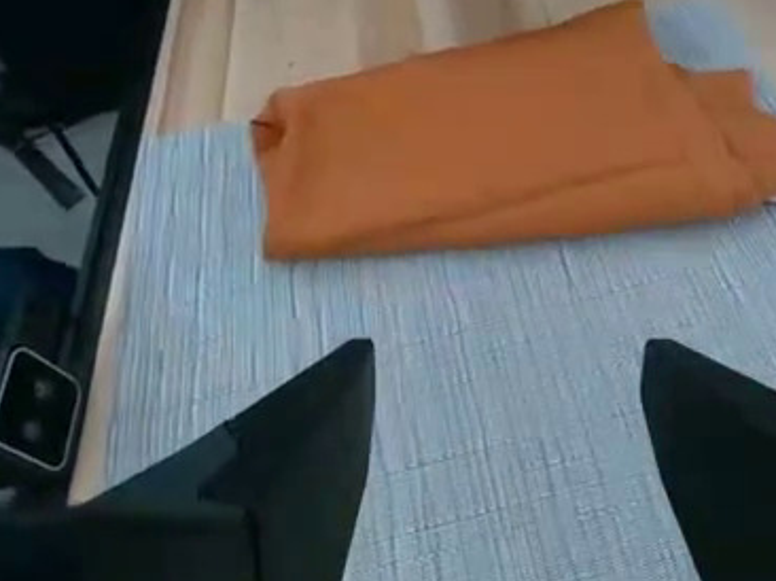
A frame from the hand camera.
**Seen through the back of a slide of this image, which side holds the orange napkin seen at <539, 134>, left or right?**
left

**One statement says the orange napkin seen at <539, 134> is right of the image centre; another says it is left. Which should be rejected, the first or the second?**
the second

